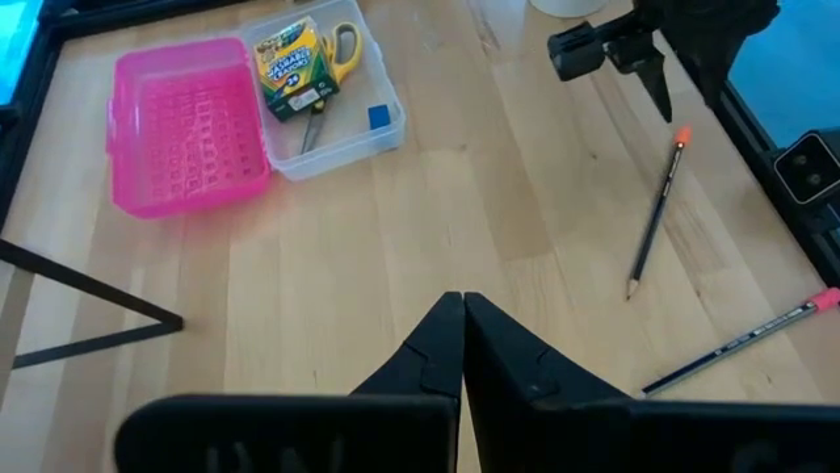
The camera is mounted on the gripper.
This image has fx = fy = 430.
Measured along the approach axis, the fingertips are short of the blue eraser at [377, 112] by 0.35 metres.
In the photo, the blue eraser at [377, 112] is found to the left of the gripper.
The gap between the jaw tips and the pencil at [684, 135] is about 0.38 metres.
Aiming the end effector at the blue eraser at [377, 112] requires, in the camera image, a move up.
